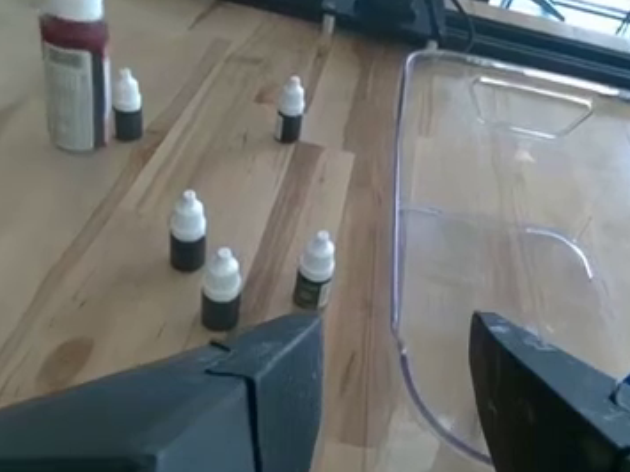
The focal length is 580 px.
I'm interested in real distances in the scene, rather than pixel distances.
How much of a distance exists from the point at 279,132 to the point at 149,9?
0.752ft

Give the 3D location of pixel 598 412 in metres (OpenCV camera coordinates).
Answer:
(0.033, 0.020, 0.065)

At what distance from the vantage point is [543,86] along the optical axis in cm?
57.1

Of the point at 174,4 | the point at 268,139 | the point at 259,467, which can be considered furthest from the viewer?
the point at 174,4

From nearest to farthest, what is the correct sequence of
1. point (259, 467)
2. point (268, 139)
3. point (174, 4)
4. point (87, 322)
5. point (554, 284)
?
point (259, 467)
point (87, 322)
point (554, 284)
point (268, 139)
point (174, 4)

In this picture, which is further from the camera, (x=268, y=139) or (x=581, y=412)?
(x=268, y=139)

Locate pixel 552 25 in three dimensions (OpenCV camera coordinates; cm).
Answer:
(28.0, -24.7, 66.1)

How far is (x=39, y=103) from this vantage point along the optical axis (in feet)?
1.362

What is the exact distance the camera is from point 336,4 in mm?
572

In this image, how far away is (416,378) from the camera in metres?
0.292

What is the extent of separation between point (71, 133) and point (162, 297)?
128 millimetres

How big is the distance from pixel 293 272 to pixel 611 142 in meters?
0.346

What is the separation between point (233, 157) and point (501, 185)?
0.200m

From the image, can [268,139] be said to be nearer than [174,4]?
Yes

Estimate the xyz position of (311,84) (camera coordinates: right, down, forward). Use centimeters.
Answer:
(-0.2, -13.0, 49.7)

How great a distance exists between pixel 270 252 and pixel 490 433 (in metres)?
0.257

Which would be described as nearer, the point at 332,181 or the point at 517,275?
the point at 517,275

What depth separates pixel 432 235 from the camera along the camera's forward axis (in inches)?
14.85

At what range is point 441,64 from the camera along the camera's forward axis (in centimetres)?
56.7

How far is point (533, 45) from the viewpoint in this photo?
61.5 centimetres

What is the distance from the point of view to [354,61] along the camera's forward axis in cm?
54.4

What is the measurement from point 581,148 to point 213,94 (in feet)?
1.039

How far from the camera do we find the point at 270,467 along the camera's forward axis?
0.067m
